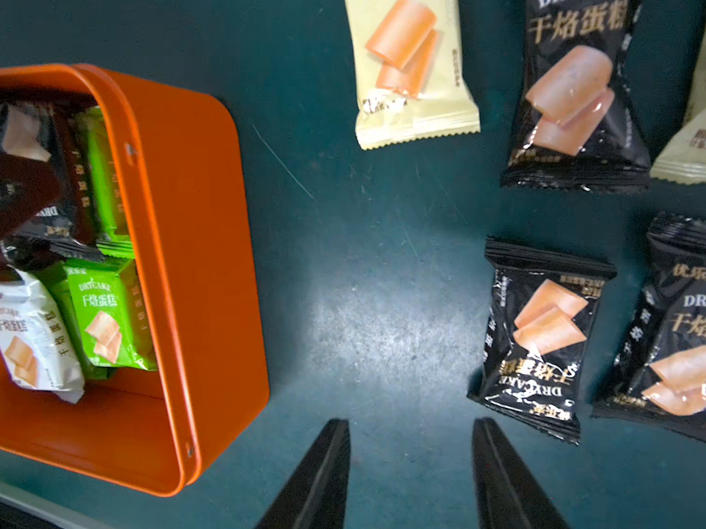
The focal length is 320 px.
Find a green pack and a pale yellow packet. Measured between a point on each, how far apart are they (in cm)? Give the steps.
Green pack: at (105, 288), depth ≈ 18.3 cm
Pale yellow packet: at (404, 16), depth ≈ 12.6 cm
Difference in the image plane ≈ 19.9 cm
Depth difference = 18.3 - 12.6 = 5.7 cm
Total distance = sqrt(difference in the image plane^2 + depth difference^2) = sqrt(19.9^2 + 5.7^2) = 20.7 cm
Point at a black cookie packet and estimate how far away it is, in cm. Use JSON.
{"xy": [579, 147], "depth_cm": 11.8}
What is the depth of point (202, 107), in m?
0.15
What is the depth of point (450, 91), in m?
0.13
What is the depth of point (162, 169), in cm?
13.2
